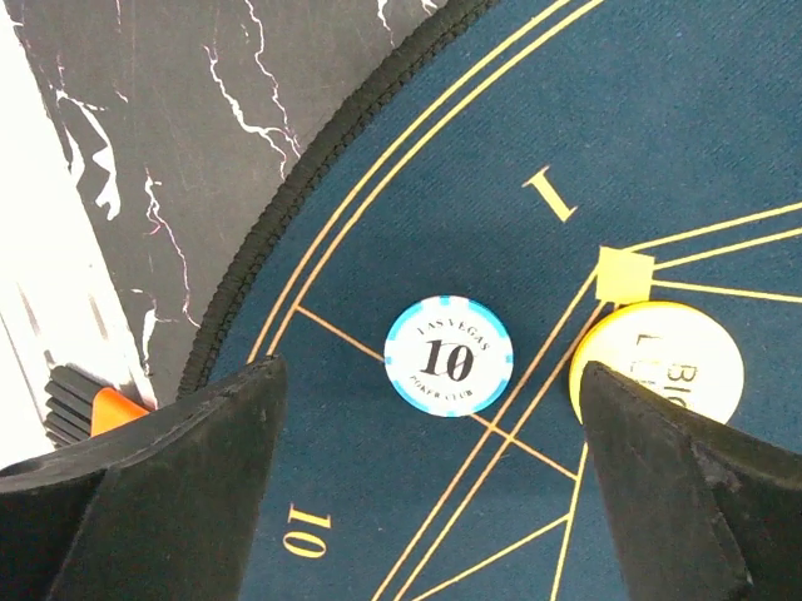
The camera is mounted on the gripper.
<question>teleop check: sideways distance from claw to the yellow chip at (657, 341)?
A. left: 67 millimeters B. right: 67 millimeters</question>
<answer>B. right: 67 millimeters</answer>
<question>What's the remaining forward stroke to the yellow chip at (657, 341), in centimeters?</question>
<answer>1.2 centimeters</answer>
